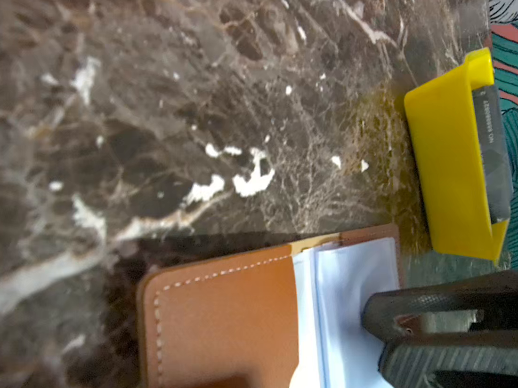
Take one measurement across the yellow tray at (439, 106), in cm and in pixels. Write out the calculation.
Actual span ≈ 11.5 cm
Opposite edges: (447, 72), (465, 255)
Span in the image = √((465 − 447)² + (255 − 72)²) = 184 px
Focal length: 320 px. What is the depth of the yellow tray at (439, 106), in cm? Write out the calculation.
Depth = focal length × actual span / span in the image = 320 × 11.5 / 184 = 20.0 cm
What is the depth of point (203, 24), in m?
0.101
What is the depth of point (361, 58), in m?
0.178
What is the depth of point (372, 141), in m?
0.183
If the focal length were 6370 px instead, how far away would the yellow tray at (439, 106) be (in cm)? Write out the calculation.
Depth = focal length × actual span / span in the image = 6370 × 11.5 / 184 = 398.1 cm
